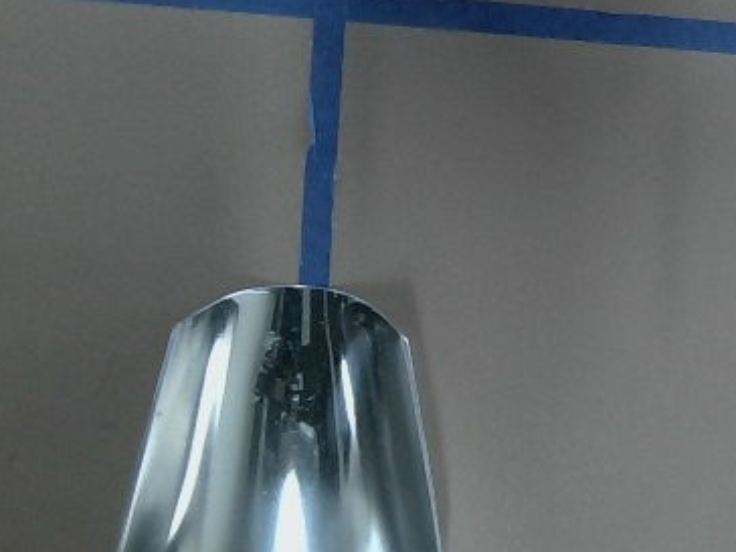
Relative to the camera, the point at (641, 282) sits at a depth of 30.1 centimeters.
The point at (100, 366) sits 31.0 centimeters from the camera.
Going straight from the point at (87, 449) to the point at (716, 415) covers 20.7 centimeters.
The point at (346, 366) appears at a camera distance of 28.8 centimeters.
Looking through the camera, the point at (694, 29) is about 29.7 centimeters away.
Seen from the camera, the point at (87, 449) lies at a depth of 31.1 centimeters.
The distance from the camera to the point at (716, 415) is 30.1 centimeters.
